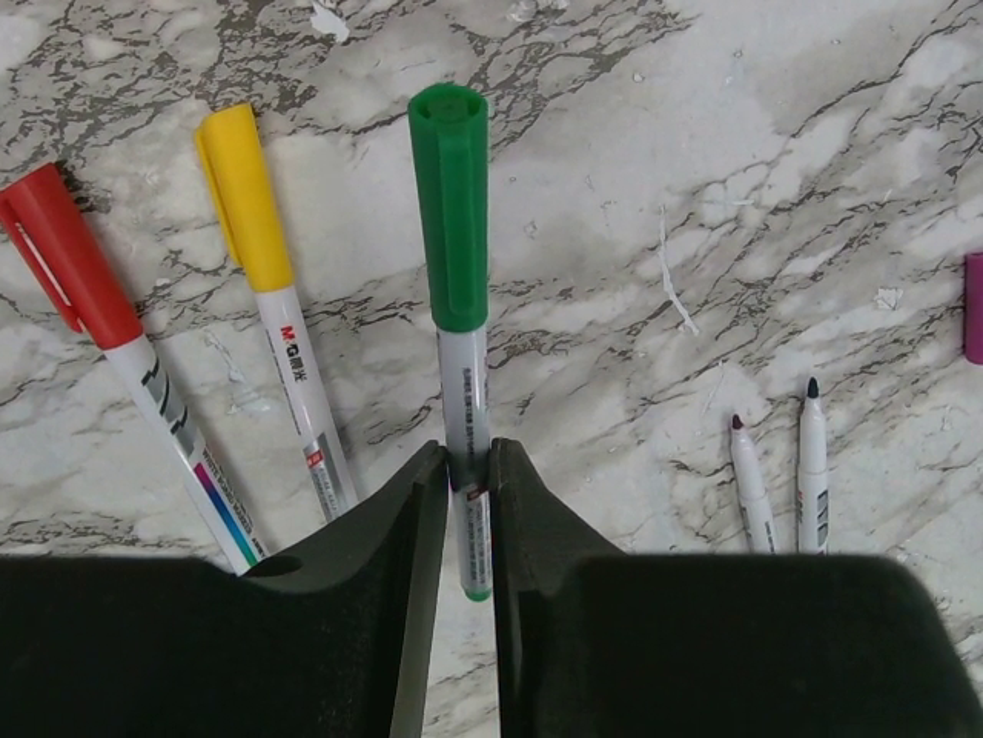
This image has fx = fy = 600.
Please say if the white pen at (814, 485) is on the left or right of the tool.
Answer:
Hmm, right.
If we only count the gripper's forward direction, how far is the white pen at (814, 485) from the fingertips? Report lengths in centimetres.
Answer:
Around 2.5 cm forward.
Fingertips: closer than 20 cm to the green-ended pen at (449, 114)?
Answer:
yes
